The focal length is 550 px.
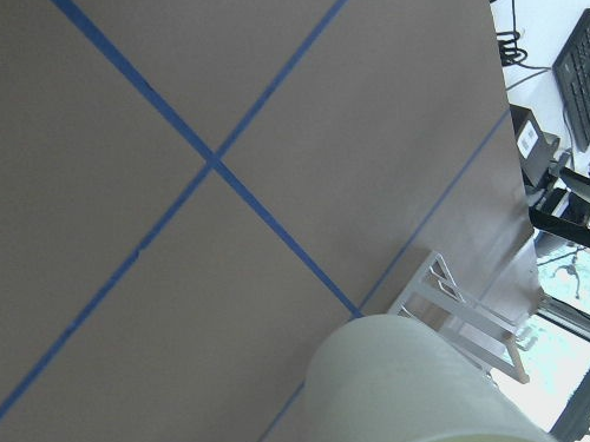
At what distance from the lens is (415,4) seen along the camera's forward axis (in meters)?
0.598

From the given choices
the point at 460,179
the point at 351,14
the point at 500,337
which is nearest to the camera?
the point at 351,14

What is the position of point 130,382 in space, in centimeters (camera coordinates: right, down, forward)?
(-15.9, 15.6, 52.3)

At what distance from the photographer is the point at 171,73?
42.2 cm

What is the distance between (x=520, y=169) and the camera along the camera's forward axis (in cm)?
110.4

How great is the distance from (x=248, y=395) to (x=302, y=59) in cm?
40.8

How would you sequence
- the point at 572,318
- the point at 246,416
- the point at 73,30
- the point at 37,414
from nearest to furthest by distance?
1. the point at 73,30
2. the point at 37,414
3. the point at 246,416
4. the point at 572,318

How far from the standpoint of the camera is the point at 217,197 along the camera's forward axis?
1.663 ft

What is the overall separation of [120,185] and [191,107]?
0.280ft

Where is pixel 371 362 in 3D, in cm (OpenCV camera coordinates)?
(2.1, 4.0, 15.5)

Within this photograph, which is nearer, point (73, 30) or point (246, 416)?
point (73, 30)

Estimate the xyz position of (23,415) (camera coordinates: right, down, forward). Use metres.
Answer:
(-0.228, 0.164, 0.450)

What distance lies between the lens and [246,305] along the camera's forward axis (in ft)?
1.976

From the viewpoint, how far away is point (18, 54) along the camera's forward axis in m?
0.339

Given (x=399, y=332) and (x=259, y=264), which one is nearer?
(x=399, y=332)

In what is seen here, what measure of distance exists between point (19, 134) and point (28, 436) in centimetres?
27.0

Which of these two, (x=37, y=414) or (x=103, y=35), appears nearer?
(x=103, y=35)

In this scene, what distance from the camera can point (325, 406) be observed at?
6.08 inches

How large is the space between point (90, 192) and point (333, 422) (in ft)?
1.055

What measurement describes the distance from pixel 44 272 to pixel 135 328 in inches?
4.54

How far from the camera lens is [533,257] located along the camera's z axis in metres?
1.270

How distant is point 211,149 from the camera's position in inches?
18.86

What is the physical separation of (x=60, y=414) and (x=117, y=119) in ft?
0.885
